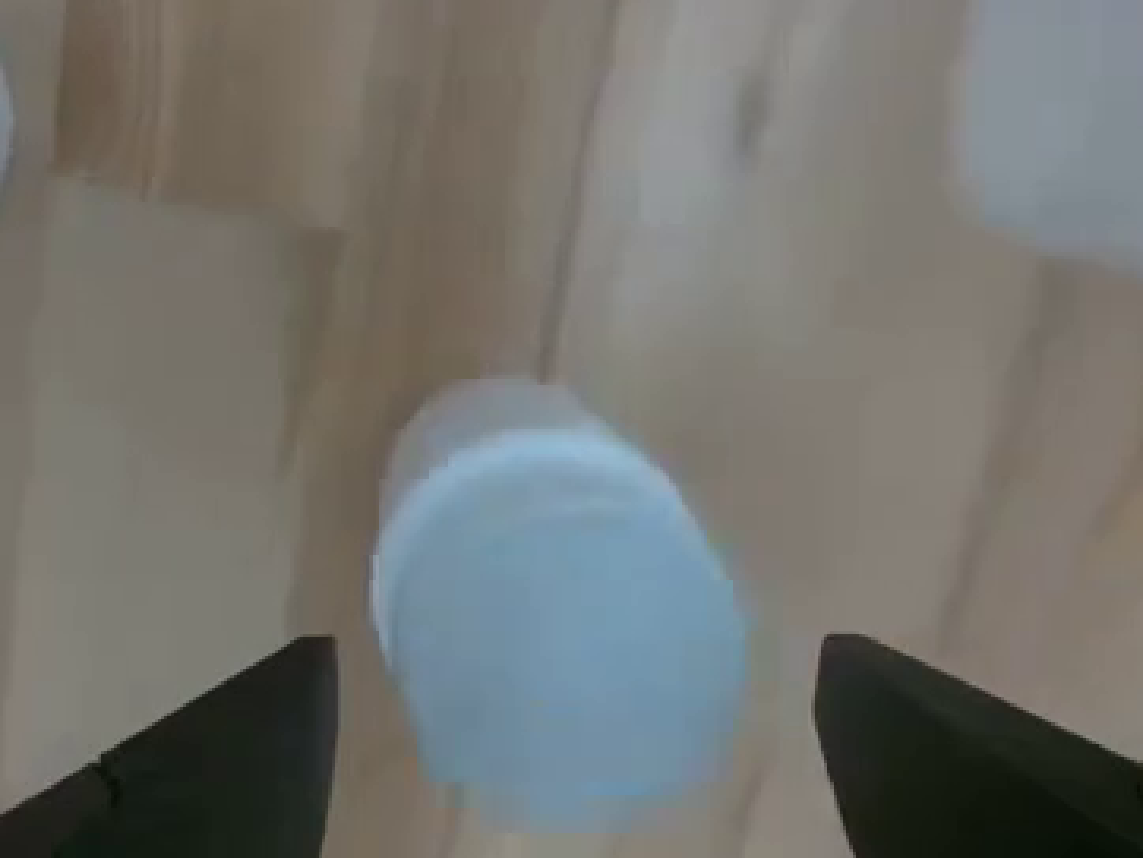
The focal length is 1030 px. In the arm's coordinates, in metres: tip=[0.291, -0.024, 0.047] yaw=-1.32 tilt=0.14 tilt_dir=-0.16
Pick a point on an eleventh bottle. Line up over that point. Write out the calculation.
Eleventh bottle: at (557, 594)
Spot straight below the gripper: (582, 672)
Error right in the image ≈ -0.004 m
Error up in the image ≈ 0.012 m
Image right, in the arm's axes = (cos(yaw), sin(yaw)) = (cos(-1.32), sin(-1.32)) = (0.248, -0.969)
Image up, in the arm's axes = (-sin(yaw), cos(yaw)) = (0.969, 0.248)
Move = error right × image right + error up × image up = -0.004 × (0.248, -0.969) + 0.012 × (0.969, 0.248) = (0.011, 0.007) m
Target = tip + move = (0.291, -0.024) + (0.011, 0.007) = (0.302, -0.017) m
Length of the move = √(0.011² + 0.007²) = 0.013 m
Lined up before the move (within 0.02 m)? 0.013 < 0.02, so yes
